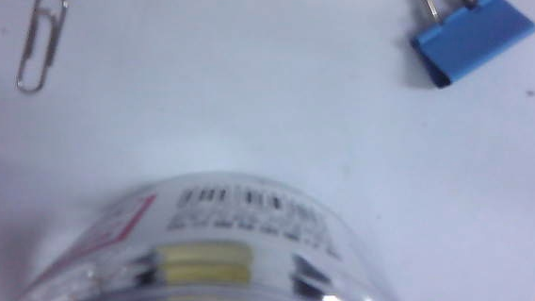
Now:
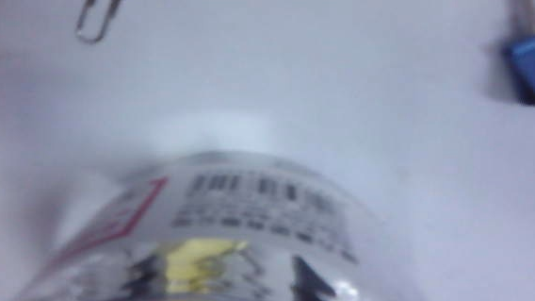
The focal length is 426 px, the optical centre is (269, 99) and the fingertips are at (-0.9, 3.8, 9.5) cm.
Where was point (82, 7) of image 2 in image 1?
[20, 60]
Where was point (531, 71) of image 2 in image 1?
[437, 55]
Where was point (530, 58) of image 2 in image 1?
[435, 45]
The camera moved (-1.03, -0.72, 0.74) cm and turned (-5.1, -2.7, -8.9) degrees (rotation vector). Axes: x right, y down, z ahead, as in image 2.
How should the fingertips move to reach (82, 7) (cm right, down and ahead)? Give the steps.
Match in image 1: (20, 60)
Lens distortion: small
Without the rotation = (20, 60) rotated by (5.1, 2.7, 8.9) degrees = (54, -13)
Parallax in x = 54 - 82 = -28 px
Pixels from centre = 54 - 269 = -215 px
Depth = (focal length * move right - pixels from centre * move ahead) / parallax = (426 * (-1.03) - (-215) * 0.74) / (-28) = (-438.78 - (-159.1)) / (-28) = -279.68 / (-28) = 10.0 cm
Right of the camera = (x - centre x) * depth / focal length = (82 - 269) * 10.0 / 426 = -4.4 cm
Down from the camera = (y - centre y) * depth / focal length = (7 - 99) * 10.0 / 426 = -2.2 cm
From the fingertips = (right, down, depth) - fingertips = (-4.4, -2.2, 10.0) - (-0.9, 3.8, 9.5) = (-3.5, -6.0, 0.5) cm
Would closing now pinch that exact spot? no
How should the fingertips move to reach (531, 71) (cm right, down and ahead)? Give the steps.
Match in image 1: (437, 55)
Lens distortion: small
Without the rotation = (437, 55) rotated by (5.1, 2.7, 8.9) degrees = (471, 44)
Parallax in x = 471 - 531 = -60 px
Pixels from centre = 471 - 269 = 202 px
Depth = (focal length * move right - pixels from centre * move ahead) / parallax = (426 * (-1.03) - 202 * 0.74) / (-60) = (-438.78 - 149.48) / (-60) = -588.26 / (-60) = 9.8 cm
Right of the camera = (x - centre x) * depth / focal length = (531 - 269) * 9.8 / 426 = 6.0 cm
Down from the camera = (y - centre y) * depth / focal length = (71 - 99) * 9.8 / 426 = -0.6 cm
From the fingertips = (right, down, depth) - fingertips = (6.0, -0.6, 9.8) - (-0.9, 3.8, 9.5) = (6.9, -4.4, 0.3) cm
Would closing now pinch that exact spot? no
